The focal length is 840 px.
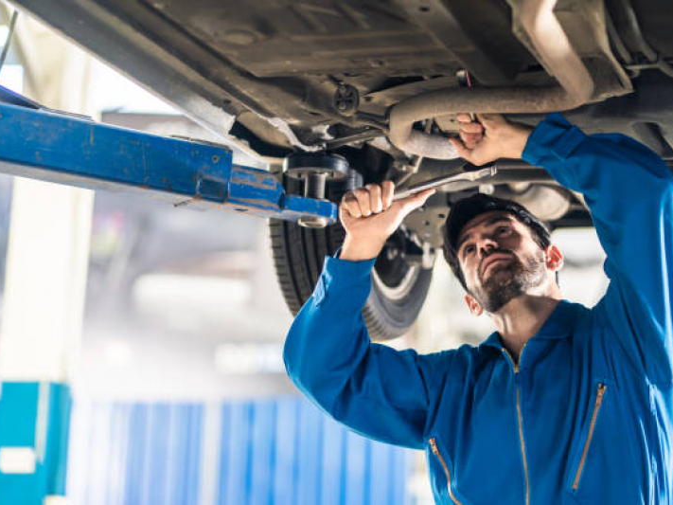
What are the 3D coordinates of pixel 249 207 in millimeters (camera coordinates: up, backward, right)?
(95, -1784, -186)

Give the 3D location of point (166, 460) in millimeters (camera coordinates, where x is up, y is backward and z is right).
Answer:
(-2222, -8902, -1818)

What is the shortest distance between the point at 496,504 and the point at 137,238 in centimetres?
976

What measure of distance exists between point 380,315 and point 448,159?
60 cm

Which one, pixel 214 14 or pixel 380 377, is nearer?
pixel 214 14

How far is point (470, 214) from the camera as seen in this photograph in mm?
2090

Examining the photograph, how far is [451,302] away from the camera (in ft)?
35.8

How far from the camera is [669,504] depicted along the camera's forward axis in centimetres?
166

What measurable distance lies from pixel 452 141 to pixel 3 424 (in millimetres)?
3882

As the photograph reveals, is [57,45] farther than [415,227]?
Yes

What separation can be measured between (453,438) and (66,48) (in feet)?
13.5

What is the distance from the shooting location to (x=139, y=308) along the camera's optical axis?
36.5ft

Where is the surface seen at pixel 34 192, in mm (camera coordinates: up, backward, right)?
(356, -4964, -1801)

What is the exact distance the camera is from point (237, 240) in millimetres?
11378

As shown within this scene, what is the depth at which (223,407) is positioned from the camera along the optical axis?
9.20 metres

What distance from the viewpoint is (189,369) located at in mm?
10932

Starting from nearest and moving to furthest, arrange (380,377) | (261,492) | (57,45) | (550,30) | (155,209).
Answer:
(550,30) < (380,377) < (57,45) < (261,492) < (155,209)

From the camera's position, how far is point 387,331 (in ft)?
8.27

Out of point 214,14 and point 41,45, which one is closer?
point 214,14

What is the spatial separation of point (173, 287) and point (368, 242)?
9.87 meters

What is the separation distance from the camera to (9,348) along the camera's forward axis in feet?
15.8

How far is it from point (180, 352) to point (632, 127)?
986cm

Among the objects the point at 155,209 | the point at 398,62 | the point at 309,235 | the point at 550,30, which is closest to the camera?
the point at 550,30
